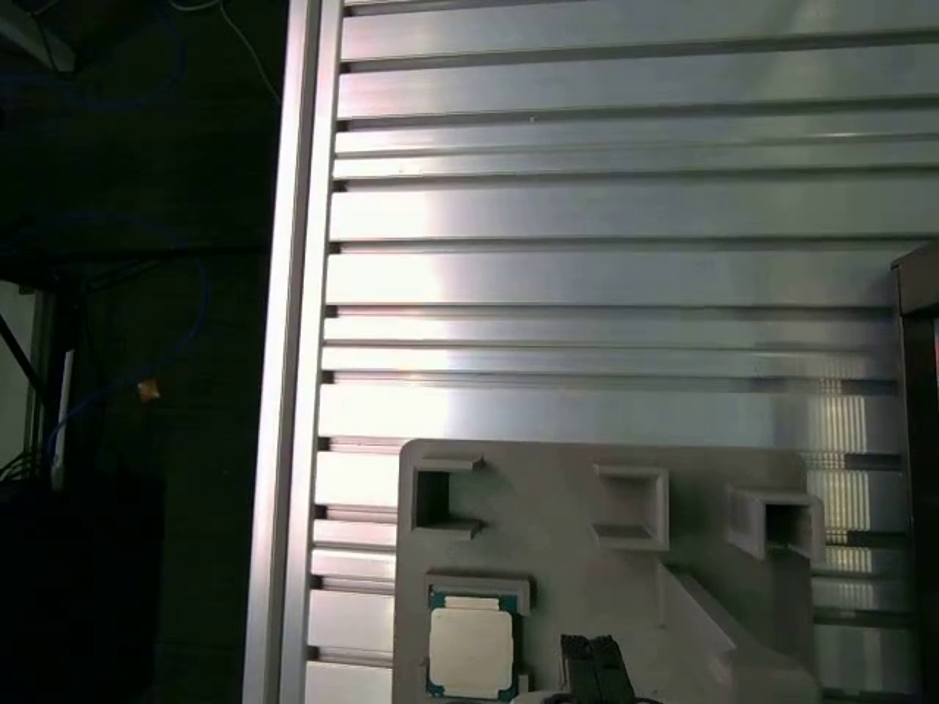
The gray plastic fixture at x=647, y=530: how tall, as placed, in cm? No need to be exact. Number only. 4
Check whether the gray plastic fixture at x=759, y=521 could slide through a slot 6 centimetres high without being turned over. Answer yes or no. yes
